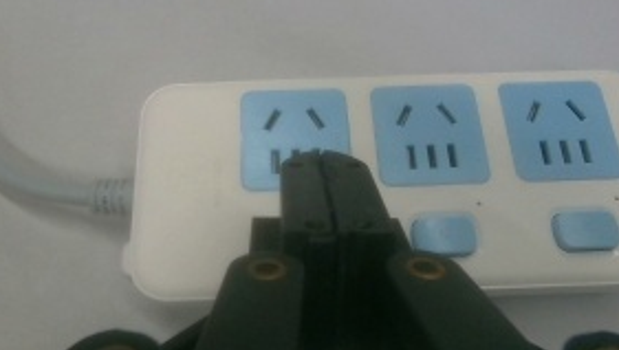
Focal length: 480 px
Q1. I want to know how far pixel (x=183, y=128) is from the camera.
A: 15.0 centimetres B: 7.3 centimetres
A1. A

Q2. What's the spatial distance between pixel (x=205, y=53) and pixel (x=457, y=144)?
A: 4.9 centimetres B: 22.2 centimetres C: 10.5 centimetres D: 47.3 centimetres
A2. C

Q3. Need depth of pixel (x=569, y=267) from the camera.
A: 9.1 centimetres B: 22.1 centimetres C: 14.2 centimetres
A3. C

